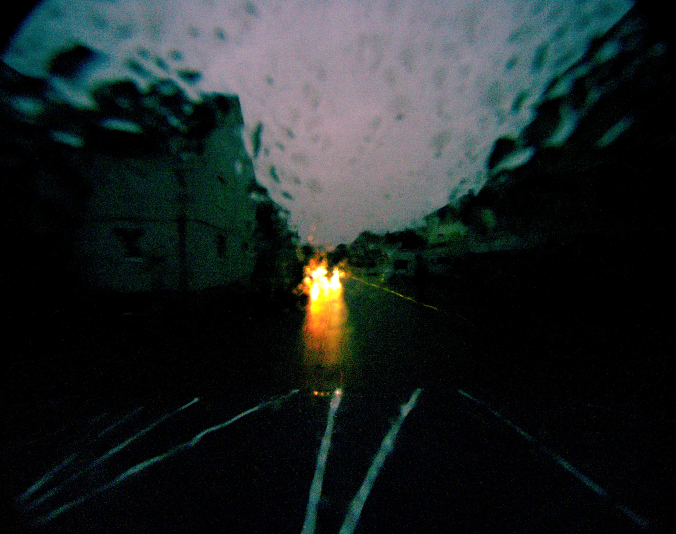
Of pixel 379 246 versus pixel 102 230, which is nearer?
pixel 102 230

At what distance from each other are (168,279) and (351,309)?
709cm

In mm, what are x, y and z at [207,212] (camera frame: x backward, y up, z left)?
(-9886, 2370, 5504)

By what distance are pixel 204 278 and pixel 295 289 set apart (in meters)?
3.70

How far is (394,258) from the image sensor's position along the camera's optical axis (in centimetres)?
1995

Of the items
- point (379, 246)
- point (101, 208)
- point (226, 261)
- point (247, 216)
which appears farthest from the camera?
point (379, 246)

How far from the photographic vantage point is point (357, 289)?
17510 millimetres

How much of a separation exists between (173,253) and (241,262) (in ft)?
16.3

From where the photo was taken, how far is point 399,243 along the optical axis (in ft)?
155

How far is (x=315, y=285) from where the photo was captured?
22990mm

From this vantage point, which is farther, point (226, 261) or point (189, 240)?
point (226, 261)

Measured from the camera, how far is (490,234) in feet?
45.3

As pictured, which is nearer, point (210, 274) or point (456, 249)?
point (210, 274)

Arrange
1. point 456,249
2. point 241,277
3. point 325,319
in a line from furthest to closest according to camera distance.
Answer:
point 456,249
point 241,277
point 325,319

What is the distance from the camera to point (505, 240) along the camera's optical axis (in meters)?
12.2

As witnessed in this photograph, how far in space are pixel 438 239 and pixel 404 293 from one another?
28.7 m

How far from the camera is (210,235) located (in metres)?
10.2

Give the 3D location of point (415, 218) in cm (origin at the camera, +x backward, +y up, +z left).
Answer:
(-6658, 1425, -2139)

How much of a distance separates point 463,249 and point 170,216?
19.7 meters

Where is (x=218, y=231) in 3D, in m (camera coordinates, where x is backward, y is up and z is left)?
(-11.04, 1.79, 5.61)

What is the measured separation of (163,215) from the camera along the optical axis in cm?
886

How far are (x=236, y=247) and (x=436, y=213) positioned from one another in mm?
34516

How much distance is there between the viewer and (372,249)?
6090cm
